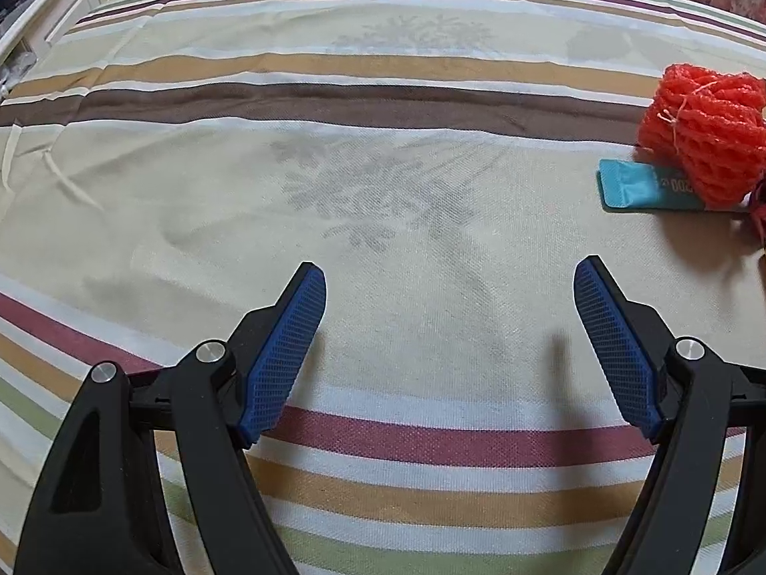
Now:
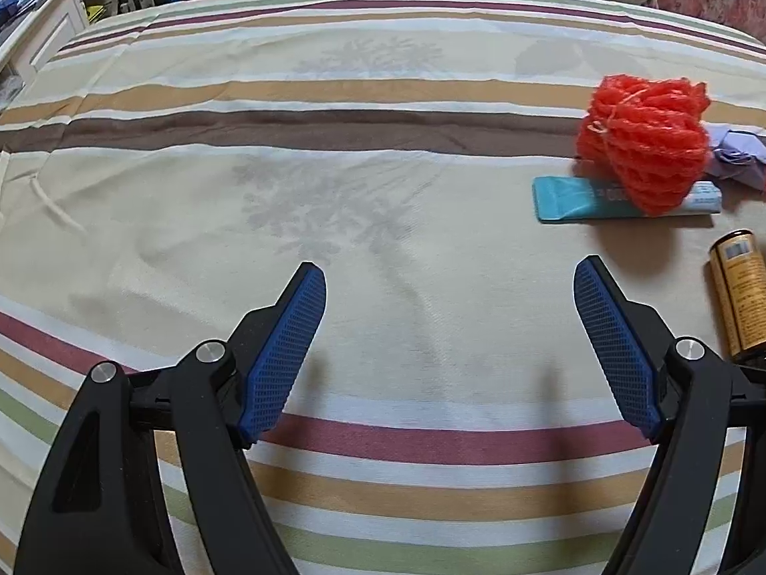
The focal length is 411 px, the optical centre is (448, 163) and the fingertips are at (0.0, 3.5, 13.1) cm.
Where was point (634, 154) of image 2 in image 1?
[707, 146]
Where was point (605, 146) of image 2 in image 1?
[674, 135]
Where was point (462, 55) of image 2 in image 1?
[513, 36]
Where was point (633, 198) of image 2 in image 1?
[698, 190]
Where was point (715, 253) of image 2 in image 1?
out of view
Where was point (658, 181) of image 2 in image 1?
[728, 175]
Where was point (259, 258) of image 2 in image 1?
[304, 241]
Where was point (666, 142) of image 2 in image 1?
[740, 136]
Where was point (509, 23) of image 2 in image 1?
[557, 7]
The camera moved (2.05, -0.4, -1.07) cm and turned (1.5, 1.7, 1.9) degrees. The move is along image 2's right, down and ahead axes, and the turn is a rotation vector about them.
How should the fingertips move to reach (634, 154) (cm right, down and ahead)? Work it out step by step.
Same point in image 1: (707, 146)
Lens distortion: too large to triangulate
Depth ≈ 14.9 cm
Right of the camera ≈ 7.3 cm
Down from the camera ≈ -0.4 cm
Offset = (right, down, depth) - fingertips = (7.3, -0.4, 14.9) - (0.0, 3.5, 13.1) = (7.3, -3.9, 1.8) cm
Between the fingers? no
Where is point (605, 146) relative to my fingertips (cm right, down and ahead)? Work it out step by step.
Same point in image 1: (674, 135)
Lens distortion: too large to triangulate
Depth ≈ 16.5 cm
Right of the camera ≈ 6.6 cm
Down from the camera ≈ -0.8 cm
Offset = (right, down, depth) - fingertips = (6.6, -0.8, 16.5) - (0.0, 3.5, 13.1) = (6.6, -4.3, 3.4) cm
Between the fingers? no
